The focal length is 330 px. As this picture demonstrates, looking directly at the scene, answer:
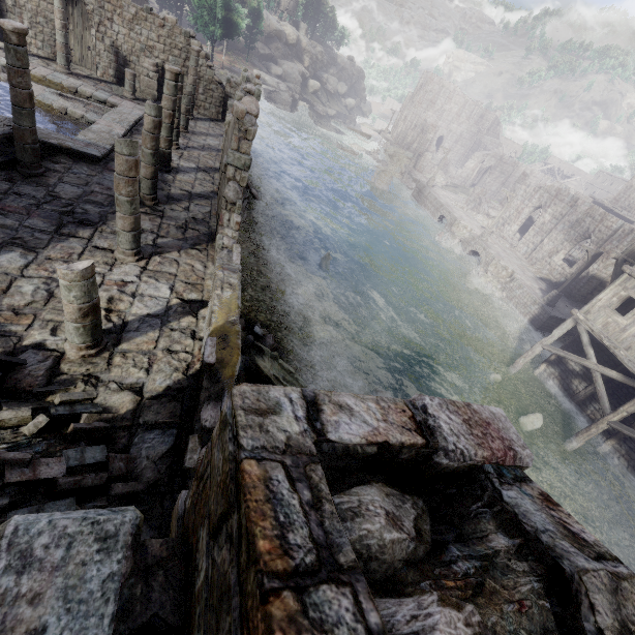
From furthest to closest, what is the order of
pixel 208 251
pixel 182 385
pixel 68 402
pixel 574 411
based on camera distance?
pixel 574 411, pixel 208 251, pixel 182 385, pixel 68 402

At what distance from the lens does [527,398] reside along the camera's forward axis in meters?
18.1

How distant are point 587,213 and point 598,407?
1977 cm

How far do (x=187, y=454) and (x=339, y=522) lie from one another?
568 cm

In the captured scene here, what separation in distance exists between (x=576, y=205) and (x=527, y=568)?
37464mm

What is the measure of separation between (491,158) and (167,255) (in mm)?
56598

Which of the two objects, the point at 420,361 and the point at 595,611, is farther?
the point at 420,361

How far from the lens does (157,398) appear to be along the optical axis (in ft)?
22.6

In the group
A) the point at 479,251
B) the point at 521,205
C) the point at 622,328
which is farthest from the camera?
the point at 521,205

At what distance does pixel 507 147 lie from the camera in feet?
261

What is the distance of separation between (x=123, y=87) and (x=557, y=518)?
30.0 m

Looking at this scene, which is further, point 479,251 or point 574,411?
point 479,251

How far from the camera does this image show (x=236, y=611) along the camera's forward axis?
2.67 ft

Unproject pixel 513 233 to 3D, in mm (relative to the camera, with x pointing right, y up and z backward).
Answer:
(21225, 9139, -35880)

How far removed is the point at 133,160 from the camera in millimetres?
8035

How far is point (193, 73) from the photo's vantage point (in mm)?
20674

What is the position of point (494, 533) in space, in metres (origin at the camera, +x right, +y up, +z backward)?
(0.65, -0.79, -1.22)

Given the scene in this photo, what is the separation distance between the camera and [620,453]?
52.6ft

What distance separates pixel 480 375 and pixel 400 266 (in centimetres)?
1076

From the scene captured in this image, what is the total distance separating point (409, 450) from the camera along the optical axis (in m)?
1.32

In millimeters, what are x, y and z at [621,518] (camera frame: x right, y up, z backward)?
(12489, -8273, -13685)

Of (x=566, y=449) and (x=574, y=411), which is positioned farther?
(x=574, y=411)

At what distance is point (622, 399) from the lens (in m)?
16.4
